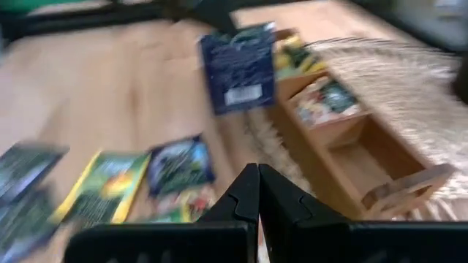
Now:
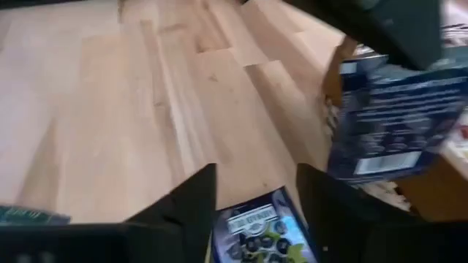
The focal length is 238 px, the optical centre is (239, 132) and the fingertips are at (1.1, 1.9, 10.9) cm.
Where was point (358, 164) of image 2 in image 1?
[226, 98]
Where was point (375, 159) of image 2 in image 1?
[235, 92]
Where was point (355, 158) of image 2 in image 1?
[222, 93]
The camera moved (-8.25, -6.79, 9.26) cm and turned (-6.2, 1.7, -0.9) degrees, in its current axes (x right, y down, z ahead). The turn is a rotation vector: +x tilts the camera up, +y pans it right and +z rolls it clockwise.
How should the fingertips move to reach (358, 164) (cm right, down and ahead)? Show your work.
In image 1: (226, 98)
Lens distortion: small
Corrected for the turn = (226, 98) rotated by (6.2, -1.7, 0.9) degrees = (219, 71)
Disparity in x = 219 - 358 = -139 px
Pixels from centre = 219 - 239 = -20 px
Depth = (focal length * move right - pixels from centre * move ahead) / disparity = (238 * (-8.25) - (-20) * 9.26) / (-139) = (-1963.5 - (-185.2)) / (-139) = -1778.3 / (-139) = 12.8 cm
Right of the camera = (x - centre x) * depth / focal length = (358 - 239) * 12.8 / 238 = 6.4 cm
Down from the camera = (y - centre y) * depth / focal length = (164 - 132) * 12.8 / 238 = 1.7 cm
From the fingertips = (right, down, depth) - fingertips = (6.4, 1.7, 12.8) - (1.1, 1.9, 10.9) = (5.3, -0.2, 1.9) cm
If I closed now, would that point be between the fingertips? no
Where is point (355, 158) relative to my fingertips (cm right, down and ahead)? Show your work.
In image 1: (222, 93)
Lens distortion: small
Corrected for the turn = (222, 93) rotated by (6.2, -1.7, 0.9) degrees = (215, 66)
Disparity in x = 215 - 355 = -140 px
Pixels from centre = 215 - 239 = -24 px
Depth = (focal length * move right - pixels from centre * move ahead) / disparity = (238 * (-8.25) - (-24) * 9.26) / (-140) = (-1963.5 - (-222.24)) / (-140) = -1741.26 / (-140) = 12.4 cm
Right of the camera = (x - centre x) * depth / focal length = (355 - 239) * 12.4 / 238 = 6.0 cm
Down from the camera = (y - centre y) * depth / focal length = (158 - 132) * 12.4 / 238 = 1.4 cm
From the fingertips = (right, down, depth) - fingertips = (6.0, 1.4, 12.4) - (1.1, 1.9, 10.9) = (4.9, -0.5, 1.5) cm
If I closed now, would that point be between the fingertips? no
